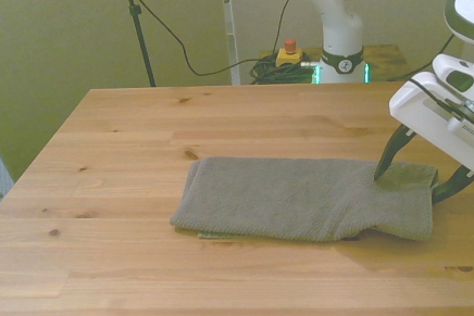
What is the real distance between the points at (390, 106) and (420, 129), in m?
0.051
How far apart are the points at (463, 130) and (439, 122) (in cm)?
3.4
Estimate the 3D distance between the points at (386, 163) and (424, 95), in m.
0.118
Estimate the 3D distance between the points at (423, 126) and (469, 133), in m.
0.061
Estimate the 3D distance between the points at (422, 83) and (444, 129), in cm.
7.6
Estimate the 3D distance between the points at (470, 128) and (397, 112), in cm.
9.9
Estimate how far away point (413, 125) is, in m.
0.587
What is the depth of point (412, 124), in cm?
58.6
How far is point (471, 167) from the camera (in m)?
0.593
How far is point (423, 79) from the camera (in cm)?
55.6
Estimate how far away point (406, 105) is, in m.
0.578
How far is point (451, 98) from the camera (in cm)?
55.2
